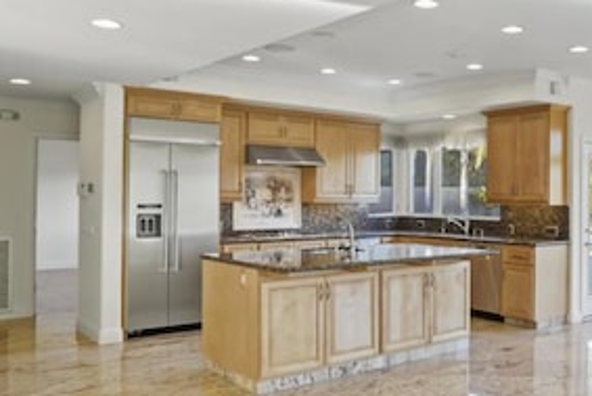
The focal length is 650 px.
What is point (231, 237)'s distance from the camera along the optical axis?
7557 millimetres

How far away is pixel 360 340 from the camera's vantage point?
511cm

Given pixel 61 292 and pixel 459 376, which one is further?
pixel 61 292

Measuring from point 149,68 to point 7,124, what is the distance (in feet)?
9.36

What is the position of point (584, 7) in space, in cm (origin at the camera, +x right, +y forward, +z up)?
(192, 405, 127)

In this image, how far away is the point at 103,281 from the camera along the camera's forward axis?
6.54 meters

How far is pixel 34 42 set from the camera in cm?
483

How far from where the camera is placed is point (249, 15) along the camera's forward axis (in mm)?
3849

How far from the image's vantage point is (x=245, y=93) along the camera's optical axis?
7.21 meters

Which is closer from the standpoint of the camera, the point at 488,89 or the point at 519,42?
the point at 519,42

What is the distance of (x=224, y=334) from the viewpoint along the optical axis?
513 cm

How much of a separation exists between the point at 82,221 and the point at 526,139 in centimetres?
472

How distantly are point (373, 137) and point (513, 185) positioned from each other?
84.8 inches

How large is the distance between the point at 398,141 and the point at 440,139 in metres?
0.77

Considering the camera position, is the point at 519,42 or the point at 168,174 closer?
the point at 519,42

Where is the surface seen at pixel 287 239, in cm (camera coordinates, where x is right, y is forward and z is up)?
(-5, 764, -48)

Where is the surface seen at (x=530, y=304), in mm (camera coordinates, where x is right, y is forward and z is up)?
(2475, 6546, -1127)

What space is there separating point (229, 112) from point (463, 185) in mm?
3034

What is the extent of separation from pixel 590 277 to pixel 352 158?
3266mm

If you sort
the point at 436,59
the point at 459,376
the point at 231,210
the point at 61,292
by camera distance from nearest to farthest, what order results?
the point at 459,376 → the point at 436,59 → the point at 231,210 → the point at 61,292

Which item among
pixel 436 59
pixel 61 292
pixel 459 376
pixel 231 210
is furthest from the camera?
pixel 61 292

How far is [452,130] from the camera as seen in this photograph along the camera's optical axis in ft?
26.5

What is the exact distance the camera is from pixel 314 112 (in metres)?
7.89
